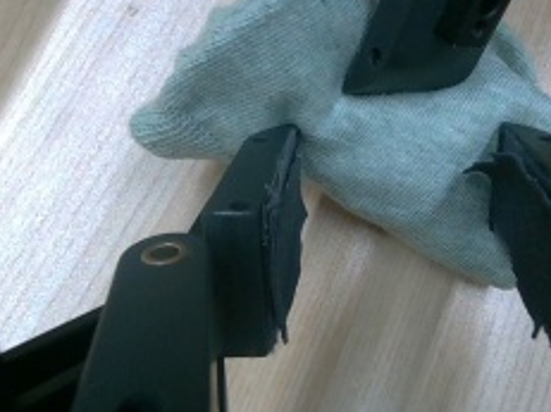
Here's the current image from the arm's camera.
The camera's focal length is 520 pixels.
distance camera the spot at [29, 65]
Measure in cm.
12.9 cm.
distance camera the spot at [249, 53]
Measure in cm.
8.8 cm.
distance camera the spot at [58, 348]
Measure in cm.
7.2 cm.
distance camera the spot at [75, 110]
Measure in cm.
12.7 cm.
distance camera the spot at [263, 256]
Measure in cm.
7.5 cm.
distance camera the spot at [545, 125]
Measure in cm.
9.3 cm.
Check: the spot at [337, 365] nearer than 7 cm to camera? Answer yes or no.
No.
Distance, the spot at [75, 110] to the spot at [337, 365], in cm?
8.3 cm.
